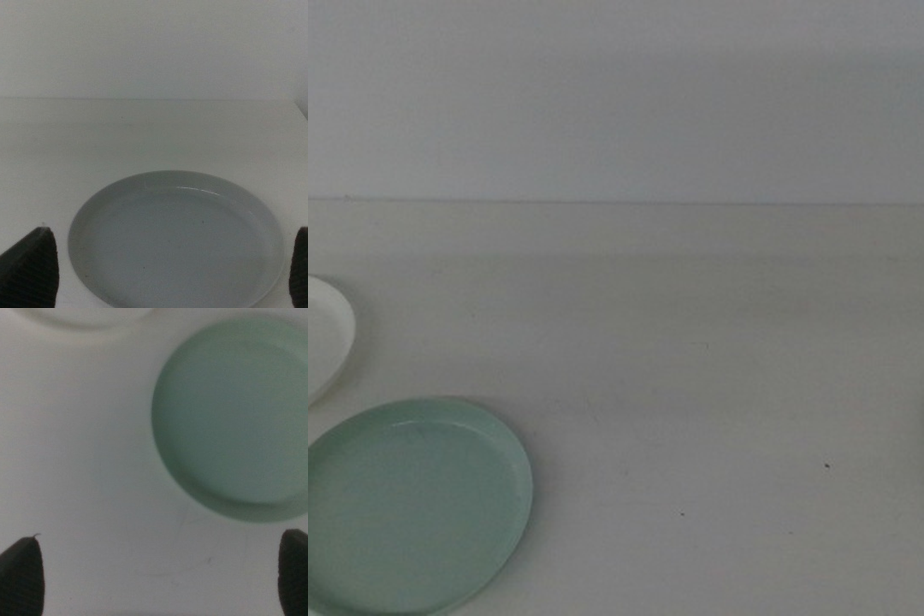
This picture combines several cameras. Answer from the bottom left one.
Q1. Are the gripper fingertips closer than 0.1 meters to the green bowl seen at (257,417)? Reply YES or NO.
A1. NO

